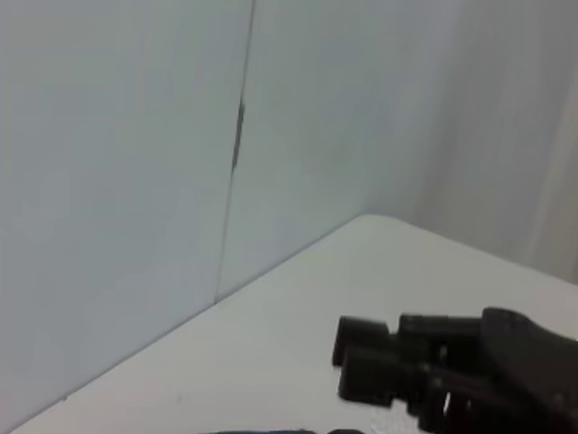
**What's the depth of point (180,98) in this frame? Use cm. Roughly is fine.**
Around 52 centimeters

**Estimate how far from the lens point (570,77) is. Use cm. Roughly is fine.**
Around 116 centimeters

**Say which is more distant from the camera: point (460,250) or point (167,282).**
Point (460,250)

